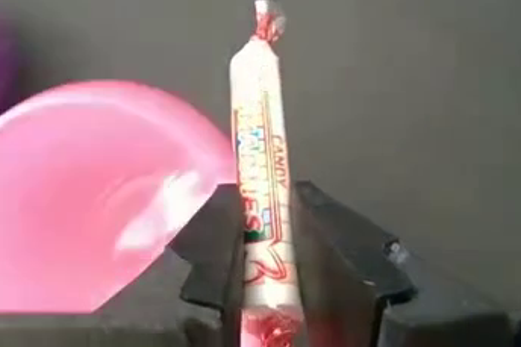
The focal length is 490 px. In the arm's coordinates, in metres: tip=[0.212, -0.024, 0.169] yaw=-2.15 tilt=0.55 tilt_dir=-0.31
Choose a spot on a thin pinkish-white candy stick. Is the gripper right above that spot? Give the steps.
Thin pinkish-white candy stick: at (261, 153)
Going straight down, the gripper lands at: (284, 214)
Gap right in the image ≈ 0.000 m
Gap up in the image ≈ 0.012 m
Image right, in the arm's axes = (cos(yaw), sin(yaw)) = (cos(-2.15), sin(-2.15)) = (-0.547, -0.837)
Image up, in the arm's axes = (-sin(yaw), cos(yaw)) = (0.837, -0.547)
Move = gap right × image right + gap up × image up = 0.000 × (-0.547, -0.837) + 0.012 × (0.837, -0.547) = (0.010, -0.007) m
New position = tip + move = (0.212, -0.024) + (0.010, -0.007) = (0.222, -0.031) m
Distance to move = √(0.010² + (-0.007)²) = 0.012 m
Lined up (within 0.02 m)? 0.012 < 0.02, so yes
